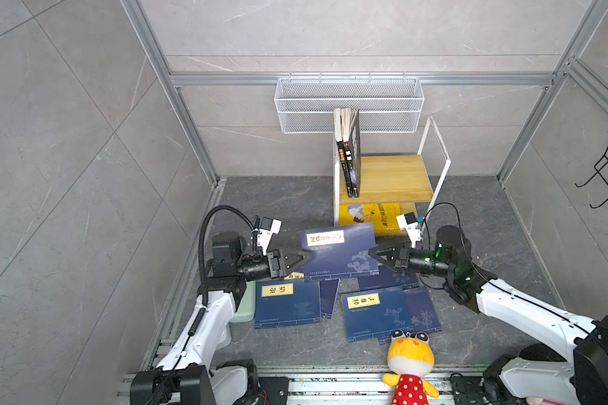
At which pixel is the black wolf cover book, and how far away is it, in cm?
(357, 177), 83.4 cm
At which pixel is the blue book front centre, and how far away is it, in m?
(372, 317), 0.866 m
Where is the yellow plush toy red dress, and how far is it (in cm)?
(411, 355), 73.0 cm
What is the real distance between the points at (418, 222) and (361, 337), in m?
0.359
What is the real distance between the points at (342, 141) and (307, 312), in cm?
49.2
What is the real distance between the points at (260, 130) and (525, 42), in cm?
88.2
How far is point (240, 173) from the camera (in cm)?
126.4
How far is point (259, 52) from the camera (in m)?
0.891
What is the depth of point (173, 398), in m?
0.440
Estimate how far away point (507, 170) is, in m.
1.224
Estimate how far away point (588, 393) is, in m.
0.435
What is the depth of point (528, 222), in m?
1.126
